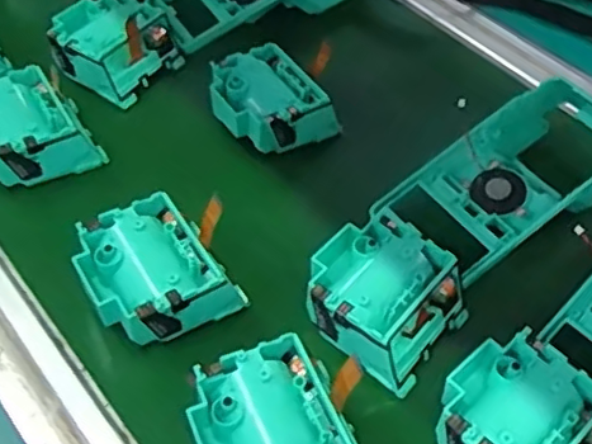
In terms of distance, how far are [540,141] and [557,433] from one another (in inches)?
9.69

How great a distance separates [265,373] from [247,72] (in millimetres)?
246

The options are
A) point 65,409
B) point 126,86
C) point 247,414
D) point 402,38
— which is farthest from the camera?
point 402,38

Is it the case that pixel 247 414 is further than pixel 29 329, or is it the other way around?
pixel 29 329

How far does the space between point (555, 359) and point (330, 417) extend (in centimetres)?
11.9

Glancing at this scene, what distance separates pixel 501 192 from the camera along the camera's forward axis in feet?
1.550

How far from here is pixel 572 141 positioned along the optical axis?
511 millimetres

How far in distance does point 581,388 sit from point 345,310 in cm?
12.3

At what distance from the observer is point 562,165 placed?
51.2 cm

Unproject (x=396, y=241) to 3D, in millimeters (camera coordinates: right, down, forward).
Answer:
(58, 11, 420)

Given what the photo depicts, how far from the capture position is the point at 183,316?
39.5 cm

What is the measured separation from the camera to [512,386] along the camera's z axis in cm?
36.7

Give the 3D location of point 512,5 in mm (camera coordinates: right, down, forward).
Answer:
(194, -193, 644)

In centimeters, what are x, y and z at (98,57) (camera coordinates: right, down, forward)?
(-14.1, -11.8, 52.2)

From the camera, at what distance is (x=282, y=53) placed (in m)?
0.533

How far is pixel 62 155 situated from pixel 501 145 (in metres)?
0.294

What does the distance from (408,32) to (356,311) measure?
314 millimetres

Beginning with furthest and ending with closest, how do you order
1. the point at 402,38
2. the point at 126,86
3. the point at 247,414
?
the point at 402,38 → the point at 126,86 → the point at 247,414

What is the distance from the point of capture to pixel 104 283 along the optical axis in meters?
0.414

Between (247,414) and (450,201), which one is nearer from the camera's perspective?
(247,414)

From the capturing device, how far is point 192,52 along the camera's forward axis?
1.905ft

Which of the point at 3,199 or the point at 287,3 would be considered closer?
the point at 3,199

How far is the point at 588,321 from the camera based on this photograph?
1.354 feet
